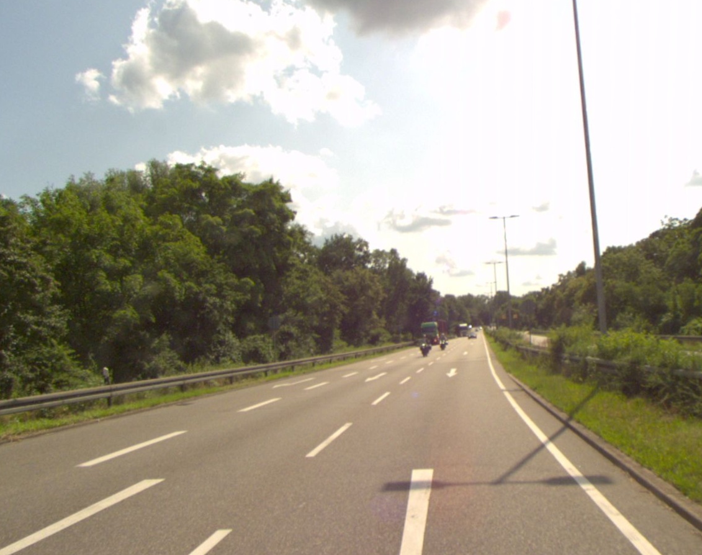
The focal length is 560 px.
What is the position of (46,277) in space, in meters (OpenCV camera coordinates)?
(-8.94, 0.13, 18.63)

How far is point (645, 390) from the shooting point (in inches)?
368

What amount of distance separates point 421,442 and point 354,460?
1.43 m

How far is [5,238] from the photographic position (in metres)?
17.2

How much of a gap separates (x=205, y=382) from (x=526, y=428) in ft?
47.9

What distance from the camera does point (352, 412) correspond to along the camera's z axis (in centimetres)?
1304

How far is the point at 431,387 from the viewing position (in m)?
18.0

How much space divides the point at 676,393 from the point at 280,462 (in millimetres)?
6239

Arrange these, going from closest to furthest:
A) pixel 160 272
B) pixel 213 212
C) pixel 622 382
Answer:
pixel 622 382, pixel 160 272, pixel 213 212

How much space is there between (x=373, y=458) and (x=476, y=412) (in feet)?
15.0

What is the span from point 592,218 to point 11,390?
1639 cm

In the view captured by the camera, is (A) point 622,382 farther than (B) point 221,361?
No

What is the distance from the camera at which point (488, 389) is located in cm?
1608

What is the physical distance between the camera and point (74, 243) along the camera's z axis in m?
26.7

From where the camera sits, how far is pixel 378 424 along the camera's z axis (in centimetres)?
1094

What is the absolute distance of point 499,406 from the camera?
1232 cm

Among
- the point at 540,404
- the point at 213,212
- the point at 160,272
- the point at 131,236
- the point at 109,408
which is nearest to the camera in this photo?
the point at 540,404

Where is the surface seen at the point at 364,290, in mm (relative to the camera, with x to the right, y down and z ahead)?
(1921, 1614, 62651)

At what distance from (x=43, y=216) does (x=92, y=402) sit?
1326cm

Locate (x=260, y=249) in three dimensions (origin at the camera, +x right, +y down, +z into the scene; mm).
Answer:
(-6120, -1852, 42717)

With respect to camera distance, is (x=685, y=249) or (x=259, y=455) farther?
(x=685, y=249)

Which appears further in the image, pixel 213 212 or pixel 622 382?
pixel 213 212

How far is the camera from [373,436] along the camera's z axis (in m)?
9.66
